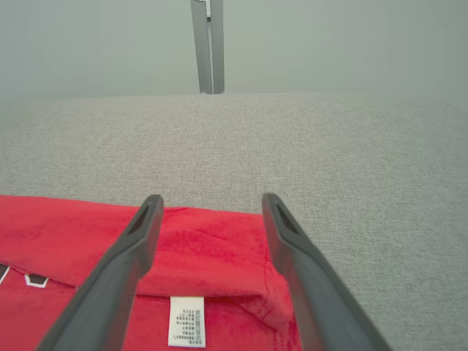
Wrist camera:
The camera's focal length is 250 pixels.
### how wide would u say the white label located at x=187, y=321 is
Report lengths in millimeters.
25 mm

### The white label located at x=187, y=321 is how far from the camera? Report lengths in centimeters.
17.1 cm

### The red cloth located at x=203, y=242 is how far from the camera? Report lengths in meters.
0.204 m

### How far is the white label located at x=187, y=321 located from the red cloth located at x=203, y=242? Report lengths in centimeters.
5.8 cm

